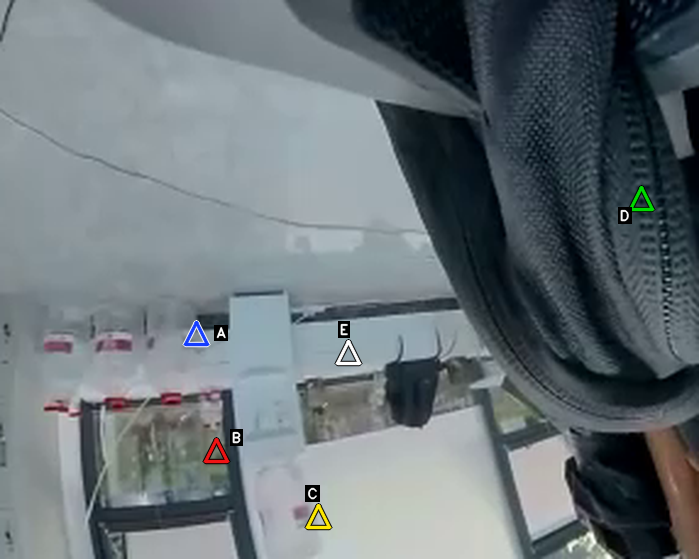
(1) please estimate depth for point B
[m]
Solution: 2.18 metres
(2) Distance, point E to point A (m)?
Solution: 0.83 metres
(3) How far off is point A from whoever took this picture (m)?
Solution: 2.10 metres
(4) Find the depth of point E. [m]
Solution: 2.20 metres
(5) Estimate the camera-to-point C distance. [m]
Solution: 2.06 metres
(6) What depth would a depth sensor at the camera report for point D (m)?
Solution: 0.06 metres
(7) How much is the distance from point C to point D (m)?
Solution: 2.45 metres
